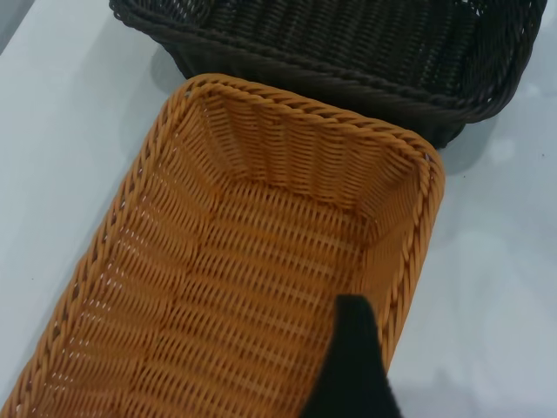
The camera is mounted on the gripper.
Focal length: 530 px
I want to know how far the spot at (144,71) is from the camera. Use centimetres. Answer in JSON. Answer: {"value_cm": 52.8}
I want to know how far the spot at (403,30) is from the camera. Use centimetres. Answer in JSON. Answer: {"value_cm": 50.4}
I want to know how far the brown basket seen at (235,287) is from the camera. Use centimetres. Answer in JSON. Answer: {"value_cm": 40.8}
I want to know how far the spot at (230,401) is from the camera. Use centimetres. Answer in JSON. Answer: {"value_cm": 37.8}
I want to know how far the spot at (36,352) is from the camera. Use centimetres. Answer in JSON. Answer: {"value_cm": 31.7}
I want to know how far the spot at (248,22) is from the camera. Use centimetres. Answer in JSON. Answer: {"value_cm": 52.5}
